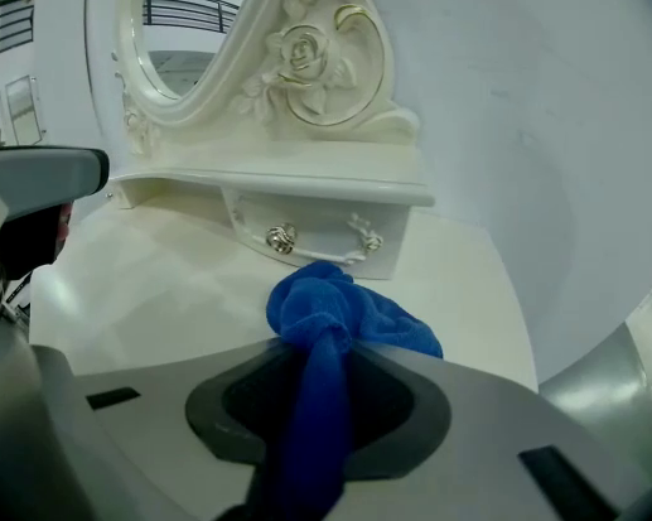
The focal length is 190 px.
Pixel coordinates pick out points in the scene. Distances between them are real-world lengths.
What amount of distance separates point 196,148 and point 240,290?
1.028 ft

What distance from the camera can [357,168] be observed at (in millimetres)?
118

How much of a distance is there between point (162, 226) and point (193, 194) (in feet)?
0.383

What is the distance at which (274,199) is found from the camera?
135 mm

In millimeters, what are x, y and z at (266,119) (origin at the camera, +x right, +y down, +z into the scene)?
(-79, -188, 209)

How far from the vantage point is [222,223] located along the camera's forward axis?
0.240 metres

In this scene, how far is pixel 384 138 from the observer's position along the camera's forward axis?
7.08 inches

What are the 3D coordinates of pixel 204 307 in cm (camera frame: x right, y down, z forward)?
(-10.2, 4.1, 14.5)

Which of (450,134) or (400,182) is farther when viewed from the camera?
(450,134)

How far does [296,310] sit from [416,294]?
10.2cm

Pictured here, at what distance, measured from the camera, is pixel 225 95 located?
0.635 ft

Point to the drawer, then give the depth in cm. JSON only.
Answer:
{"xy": [315, 234], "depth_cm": 14.3}

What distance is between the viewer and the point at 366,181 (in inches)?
3.88

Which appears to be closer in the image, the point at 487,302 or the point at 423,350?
the point at 423,350

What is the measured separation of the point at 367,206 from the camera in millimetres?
118

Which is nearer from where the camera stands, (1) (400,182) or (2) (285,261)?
(1) (400,182)

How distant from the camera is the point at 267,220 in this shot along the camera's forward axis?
0.500ft

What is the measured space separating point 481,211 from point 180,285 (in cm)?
36.6
